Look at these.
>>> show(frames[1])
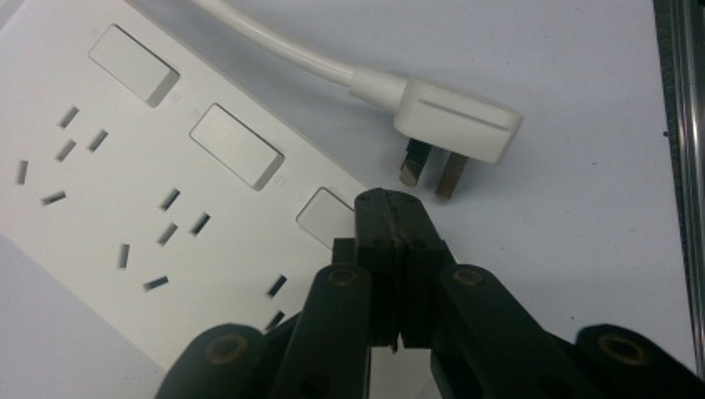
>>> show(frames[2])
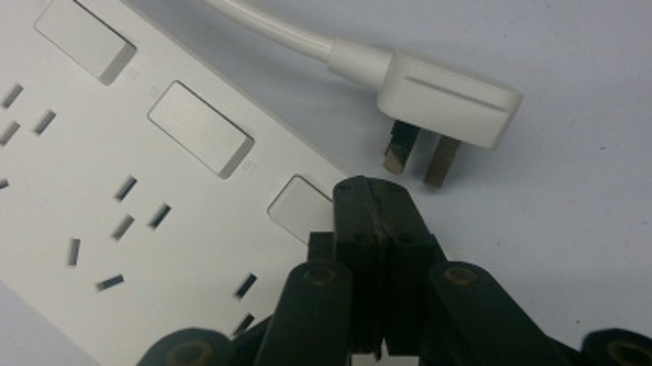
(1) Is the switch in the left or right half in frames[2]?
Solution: left
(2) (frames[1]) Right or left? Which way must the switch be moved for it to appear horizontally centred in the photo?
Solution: right
